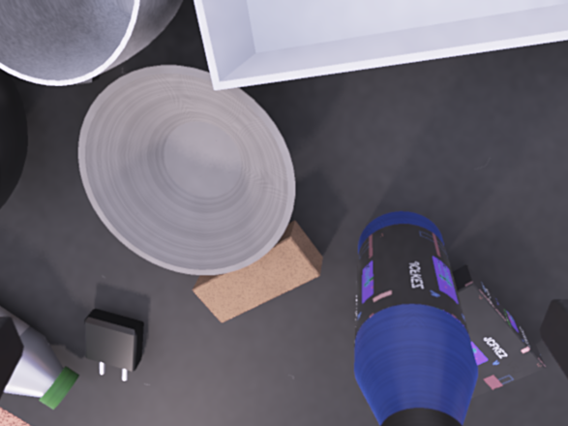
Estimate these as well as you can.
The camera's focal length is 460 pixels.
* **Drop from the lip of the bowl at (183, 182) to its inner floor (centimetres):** 3.2 cm
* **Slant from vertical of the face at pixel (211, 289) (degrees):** 90°
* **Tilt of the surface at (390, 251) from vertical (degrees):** 0°
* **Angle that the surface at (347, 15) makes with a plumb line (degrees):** 90°
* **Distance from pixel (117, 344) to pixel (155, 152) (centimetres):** 15.3 cm
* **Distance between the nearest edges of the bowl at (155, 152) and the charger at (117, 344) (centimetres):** 8.4 cm
